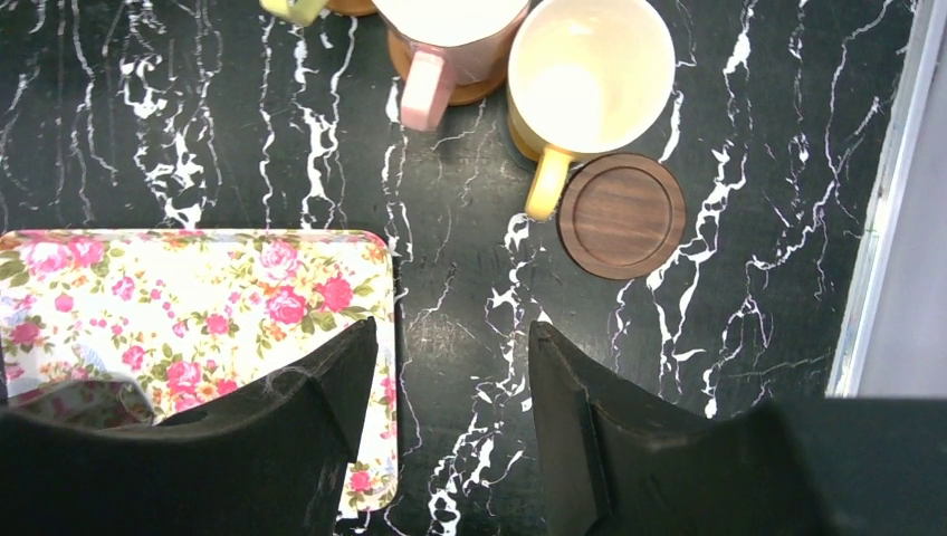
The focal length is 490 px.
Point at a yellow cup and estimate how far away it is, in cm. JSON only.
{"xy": [590, 83], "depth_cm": 32.5}
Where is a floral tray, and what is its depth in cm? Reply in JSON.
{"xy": [179, 312], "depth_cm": 36.4}
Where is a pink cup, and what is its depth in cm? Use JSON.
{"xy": [455, 34], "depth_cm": 22.3}
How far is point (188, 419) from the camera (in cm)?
7.3
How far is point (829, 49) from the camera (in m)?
0.33
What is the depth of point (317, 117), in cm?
34.6
